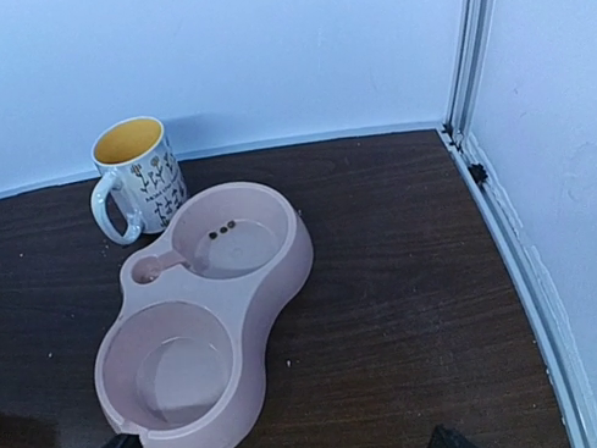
> distance from camera to the surface at <449, 5>? (in mm) No need to be exact. Digits only.
472
> From the camera's point of view, which is nearer: the surface at <38, 432> or the surface at <78, 252>?
surface at <38, 432>
> Less than 900 mm between the lens and the surface at <402, 7>? True or false?
True
> What's the z-distance of the surface at <159, 87> from the camera? (in mm) No need to be exact. Digits only.
519
> So which is further, the surface at <237, 341> or the surface at <341, 156>?
surface at <341, 156>
